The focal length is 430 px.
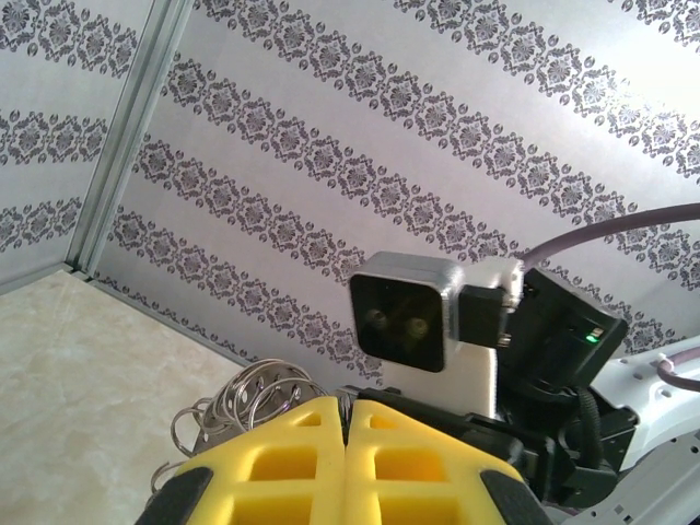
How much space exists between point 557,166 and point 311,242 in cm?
39.5

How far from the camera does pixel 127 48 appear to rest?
1.993 feet

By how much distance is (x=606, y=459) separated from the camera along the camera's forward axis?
0.260 m

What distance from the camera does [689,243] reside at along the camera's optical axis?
0.653m

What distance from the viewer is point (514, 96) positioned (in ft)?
2.027

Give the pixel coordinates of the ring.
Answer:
(257, 396)

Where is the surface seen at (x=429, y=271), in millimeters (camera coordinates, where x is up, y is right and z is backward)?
(-2, 34, -168)

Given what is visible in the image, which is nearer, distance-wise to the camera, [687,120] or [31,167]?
[31,167]

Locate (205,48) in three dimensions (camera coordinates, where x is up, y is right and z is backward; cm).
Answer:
(32.7, -20.7, -64.3)

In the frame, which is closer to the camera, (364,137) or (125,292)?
(364,137)

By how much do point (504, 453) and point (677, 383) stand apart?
0.221 m

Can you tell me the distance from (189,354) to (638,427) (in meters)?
0.562

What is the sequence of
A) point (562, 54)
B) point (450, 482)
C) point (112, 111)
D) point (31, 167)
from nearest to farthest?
point (450, 482)
point (31, 167)
point (562, 54)
point (112, 111)

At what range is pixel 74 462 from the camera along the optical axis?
0.420 meters

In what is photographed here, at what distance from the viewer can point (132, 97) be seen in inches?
25.68

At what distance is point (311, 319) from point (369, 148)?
30.3 cm

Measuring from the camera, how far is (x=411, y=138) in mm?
649

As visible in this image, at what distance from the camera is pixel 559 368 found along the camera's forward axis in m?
0.222
